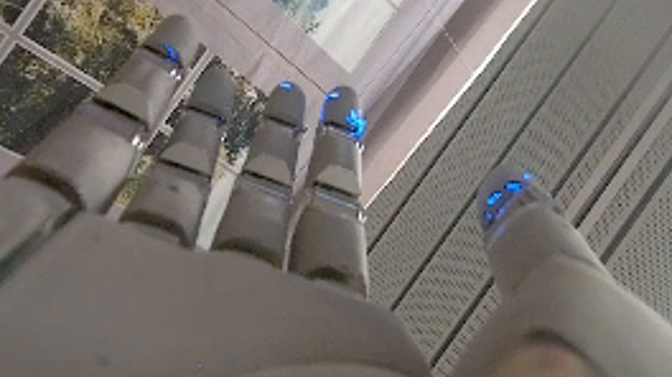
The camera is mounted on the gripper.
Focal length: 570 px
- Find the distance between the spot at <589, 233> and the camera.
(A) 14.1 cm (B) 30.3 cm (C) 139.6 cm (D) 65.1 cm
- C
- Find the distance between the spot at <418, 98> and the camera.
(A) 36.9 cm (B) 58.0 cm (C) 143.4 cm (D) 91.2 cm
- D
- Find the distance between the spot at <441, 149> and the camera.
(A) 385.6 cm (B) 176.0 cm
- B
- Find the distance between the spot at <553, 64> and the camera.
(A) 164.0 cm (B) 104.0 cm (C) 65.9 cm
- A
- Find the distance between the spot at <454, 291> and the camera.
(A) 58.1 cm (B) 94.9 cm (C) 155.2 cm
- C
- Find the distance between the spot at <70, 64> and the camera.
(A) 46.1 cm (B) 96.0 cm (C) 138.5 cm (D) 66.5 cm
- D
